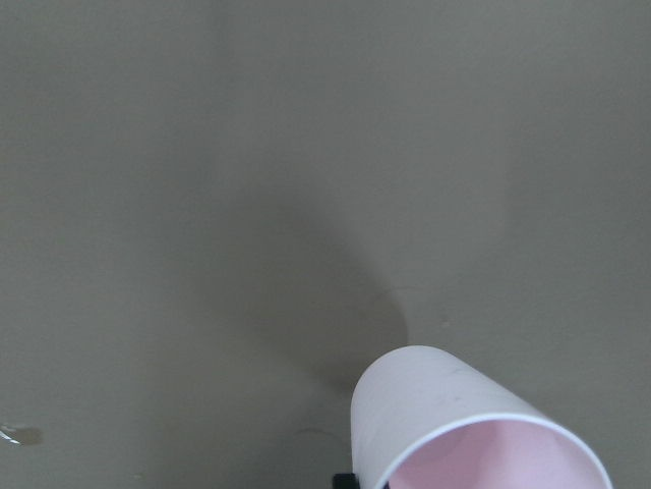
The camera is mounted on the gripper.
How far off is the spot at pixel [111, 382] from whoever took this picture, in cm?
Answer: Roughly 23.2 cm from the viewpoint.
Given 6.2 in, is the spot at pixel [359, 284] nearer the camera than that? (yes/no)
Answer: No.
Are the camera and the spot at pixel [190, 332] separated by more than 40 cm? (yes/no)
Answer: No.
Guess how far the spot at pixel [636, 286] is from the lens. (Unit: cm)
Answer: Looks like 24.8 cm.
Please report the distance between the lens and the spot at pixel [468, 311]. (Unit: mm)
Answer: About 243 mm from the camera.
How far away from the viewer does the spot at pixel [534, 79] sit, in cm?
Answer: Roughly 22.9 cm from the viewpoint.
